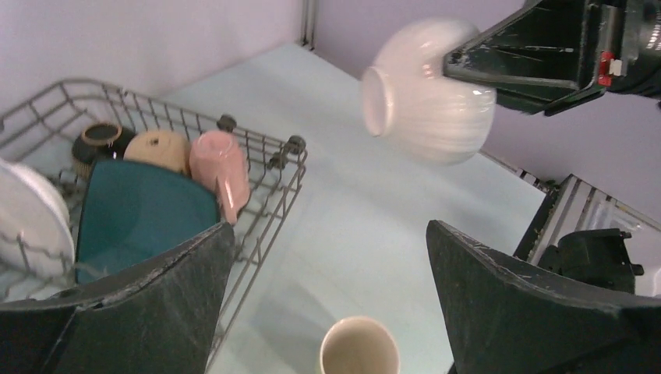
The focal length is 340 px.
Advance the TCP 6 centimeters along its approach direction: would it remain short of the point at <433, 97>?
Answer:
yes
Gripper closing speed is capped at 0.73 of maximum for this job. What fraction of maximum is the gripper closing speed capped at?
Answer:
0.73 of maximum
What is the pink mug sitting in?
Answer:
A wire dish rack
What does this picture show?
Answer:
It shows robot grippers working over a pale table with a dish rack full of crockery, one of them holding up a white piece.
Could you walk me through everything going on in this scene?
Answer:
A robot gripper at the upper right holds a white cup-like piece of crockery above a pale tabletop. On the left, a wire dish rack holds a dark teal dish, a pink mug and other crockery, and a light-coloured cup stands near the bottom. Two dark gripper fingers reach in from the lower edge of the view.
Looking at the gripper, is the point at <433, 97> off to its left or its right? Tell me briefly.
Answer:
Right, judging by the image.
